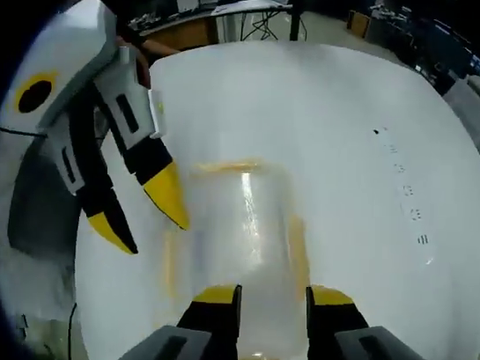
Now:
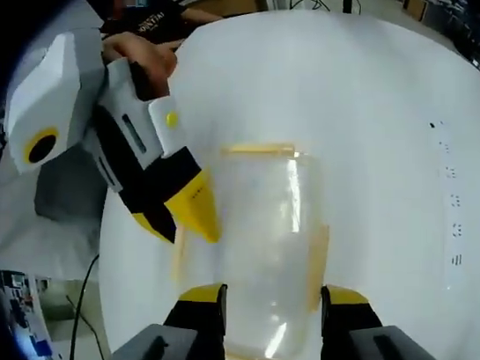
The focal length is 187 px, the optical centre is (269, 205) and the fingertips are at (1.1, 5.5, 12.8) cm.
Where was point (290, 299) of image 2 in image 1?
[278, 303]
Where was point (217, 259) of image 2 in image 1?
[205, 271]
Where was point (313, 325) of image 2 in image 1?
[301, 324]
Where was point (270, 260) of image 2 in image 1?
[255, 266]
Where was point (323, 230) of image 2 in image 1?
[299, 233]
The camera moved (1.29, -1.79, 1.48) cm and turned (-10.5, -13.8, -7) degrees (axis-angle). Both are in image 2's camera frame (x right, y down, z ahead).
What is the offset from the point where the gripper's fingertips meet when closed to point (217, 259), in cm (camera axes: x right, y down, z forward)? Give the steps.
Same point in image 1: (205, 271)
Lens distortion: too large to triangulate
Estimated depth: about 20.5 cm
Right of the camera: about -6.0 cm
Down from the camera: about 6.3 cm
Offset = (right, down, depth) - fingertips = (-6.0, 6.3, 20.5) - (1.1, 5.5, 12.8) = (-7.1, 0.8, 7.7) cm
Would the fingertips close on that exact spot? no
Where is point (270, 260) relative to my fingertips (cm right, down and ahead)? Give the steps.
Same point in image 1: (255, 266)
Lens distortion: too large to triangulate
Estimated depth: about 19.5 cm
Right of the camera: about 0.1 cm
Down from the camera: about 5.9 cm
Offset = (right, down, depth) - fingertips = (0.1, 5.9, 19.5) - (1.1, 5.5, 12.8) = (-1.0, 0.4, 6.7) cm
Would the fingertips close on that exact spot? no
